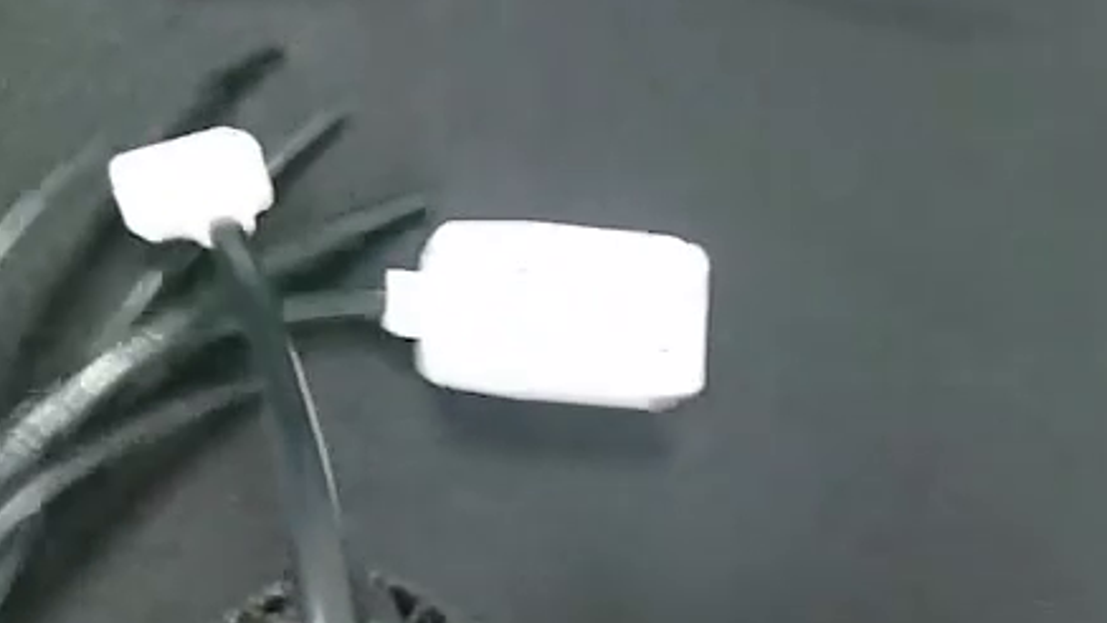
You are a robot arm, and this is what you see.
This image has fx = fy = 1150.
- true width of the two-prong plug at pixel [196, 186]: 26mm.
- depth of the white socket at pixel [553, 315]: 205mm.
